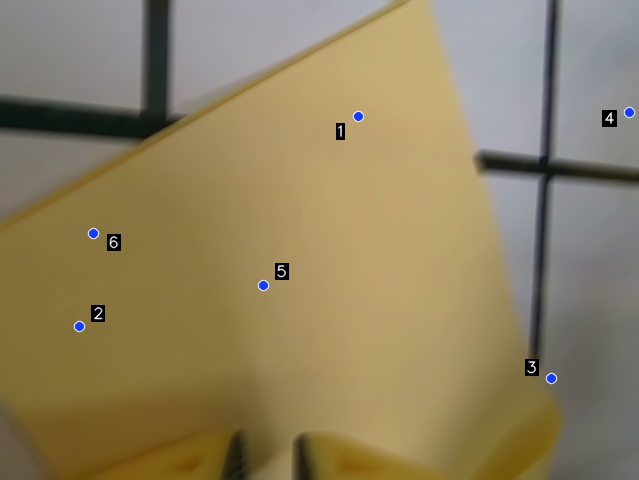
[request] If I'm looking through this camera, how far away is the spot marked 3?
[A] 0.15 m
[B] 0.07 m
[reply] [A]
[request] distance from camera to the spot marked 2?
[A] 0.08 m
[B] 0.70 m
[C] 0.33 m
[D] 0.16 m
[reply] [A]
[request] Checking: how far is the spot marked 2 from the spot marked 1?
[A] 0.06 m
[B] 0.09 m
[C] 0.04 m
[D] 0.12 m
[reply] [A]
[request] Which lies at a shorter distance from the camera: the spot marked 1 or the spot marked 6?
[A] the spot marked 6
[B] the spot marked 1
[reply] [A]
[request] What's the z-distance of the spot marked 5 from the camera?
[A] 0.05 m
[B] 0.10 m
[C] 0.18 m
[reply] [B]
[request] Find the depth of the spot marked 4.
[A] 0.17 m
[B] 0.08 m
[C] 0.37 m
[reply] [A]
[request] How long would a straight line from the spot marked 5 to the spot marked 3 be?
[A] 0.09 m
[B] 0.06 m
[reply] [A]
